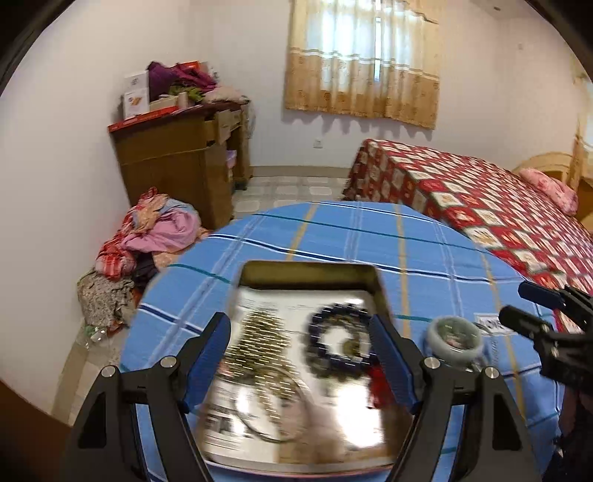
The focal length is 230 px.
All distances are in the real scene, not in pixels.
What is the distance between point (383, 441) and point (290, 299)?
0.18 meters

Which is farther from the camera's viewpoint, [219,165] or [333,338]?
[219,165]

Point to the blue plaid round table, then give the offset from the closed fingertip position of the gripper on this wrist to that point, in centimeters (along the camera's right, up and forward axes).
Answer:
[333, 237], offset (5.2, 6.2, 21.0)

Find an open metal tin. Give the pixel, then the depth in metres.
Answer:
[377,285], 0.230 metres

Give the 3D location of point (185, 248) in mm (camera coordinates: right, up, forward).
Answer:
(-549, 32, 1005)

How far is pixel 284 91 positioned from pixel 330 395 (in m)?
2.18

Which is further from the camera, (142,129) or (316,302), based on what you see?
(142,129)

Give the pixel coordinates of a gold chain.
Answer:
(259, 340)

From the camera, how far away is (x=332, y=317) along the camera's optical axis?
230 millimetres

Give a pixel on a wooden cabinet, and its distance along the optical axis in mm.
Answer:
(178, 163), 956 mm

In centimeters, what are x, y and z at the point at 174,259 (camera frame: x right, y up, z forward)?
(-58.5, -1.7, 95.3)

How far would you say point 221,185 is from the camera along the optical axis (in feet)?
4.04

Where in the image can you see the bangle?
[456,337]

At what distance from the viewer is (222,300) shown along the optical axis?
240 millimetres

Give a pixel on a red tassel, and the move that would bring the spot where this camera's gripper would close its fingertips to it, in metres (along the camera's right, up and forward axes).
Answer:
(377, 386), offset (0.070, -0.080, 0.039)

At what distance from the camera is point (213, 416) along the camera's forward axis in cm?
13.7

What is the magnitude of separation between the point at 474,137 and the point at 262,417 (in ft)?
9.58

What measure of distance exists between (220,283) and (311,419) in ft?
0.59

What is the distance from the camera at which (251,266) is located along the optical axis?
0.789ft

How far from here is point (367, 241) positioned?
0.34 metres

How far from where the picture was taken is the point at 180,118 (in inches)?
32.08

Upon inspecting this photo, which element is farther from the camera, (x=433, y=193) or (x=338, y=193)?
(x=338, y=193)

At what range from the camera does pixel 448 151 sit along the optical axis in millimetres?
1914
